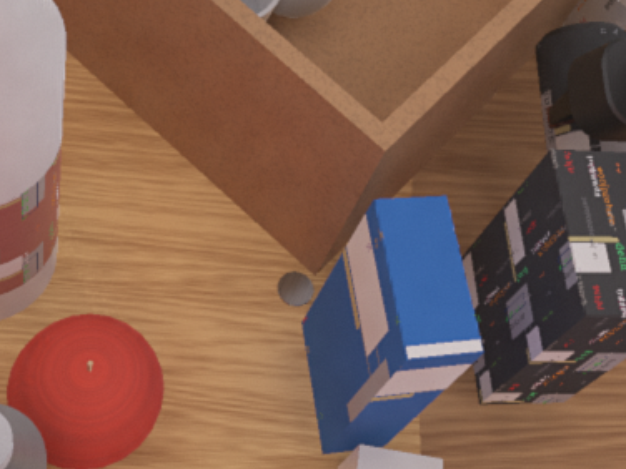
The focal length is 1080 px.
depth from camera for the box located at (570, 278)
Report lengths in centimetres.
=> 57.5 cm
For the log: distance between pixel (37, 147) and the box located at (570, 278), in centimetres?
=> 28.0 cm
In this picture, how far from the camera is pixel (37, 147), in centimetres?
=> 50.0 cm
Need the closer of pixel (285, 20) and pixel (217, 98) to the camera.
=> pixel (217, 98)
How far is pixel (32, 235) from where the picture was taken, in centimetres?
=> 57.9 cm
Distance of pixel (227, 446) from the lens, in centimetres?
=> 65.6 cm
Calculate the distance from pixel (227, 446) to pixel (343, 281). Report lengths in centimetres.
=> 13.1 cm
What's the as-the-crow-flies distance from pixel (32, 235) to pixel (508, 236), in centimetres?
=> 27.6 cm
